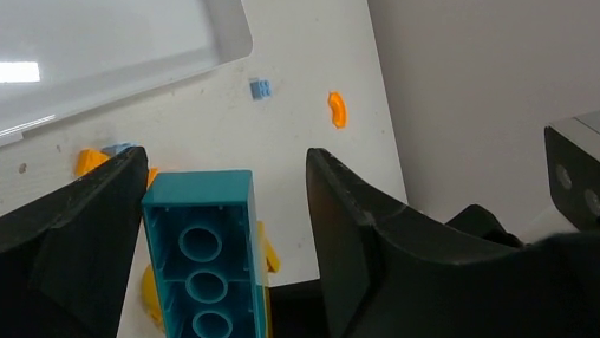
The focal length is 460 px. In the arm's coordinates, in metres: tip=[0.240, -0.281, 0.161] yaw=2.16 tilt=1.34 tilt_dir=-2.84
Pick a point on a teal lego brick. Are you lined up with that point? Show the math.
Teal lego brick: pixel (199, 213)
Where the gripper would land if lowered vertically: (9, 196)
Offset right in the image ≈ -0.011 m (measured in the arm's xy plane; from this camera angle, the point appears right of the landing spot)
Offset up in the image ≈ -0.018 m
Image right, in the arm's axes = (cos(yaw), sin(yaw)) = (cos(2.16), sin(2.16)) = (-0.556, 0.831)
Image up, in the arm's axes = (-sin(yaw), cos(yaw)) = (-0.831, -0.556)
Move = offset right × image right + offset up × image up = -0.011 × (-0.556, 0.831) + (-0.018) × (-0.831, -0.556) = (0.021, 0.001) m
Goal = tip + move = (0.240, -0.281) + (0.021, 0.001) = (0.261, -0.280) m
Length of the move = √(0.021² + 0.001²) = 0.021 m
Lined up (within 0.02 m)? 0.021 ≥ 0.02, so no
